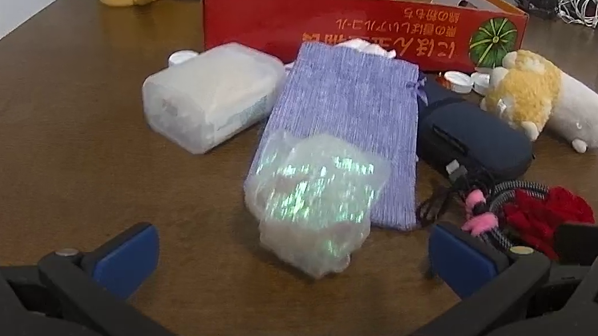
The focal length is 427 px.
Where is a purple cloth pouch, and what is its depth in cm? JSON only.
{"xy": [349, 117], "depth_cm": 28.5}
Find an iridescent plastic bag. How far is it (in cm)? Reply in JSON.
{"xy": [315, 197], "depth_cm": 17.4}
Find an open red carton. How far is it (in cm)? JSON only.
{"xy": [356, 31], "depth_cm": 38.1}
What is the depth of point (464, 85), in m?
0.39
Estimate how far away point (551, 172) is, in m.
0.29
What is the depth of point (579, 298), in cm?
6.7
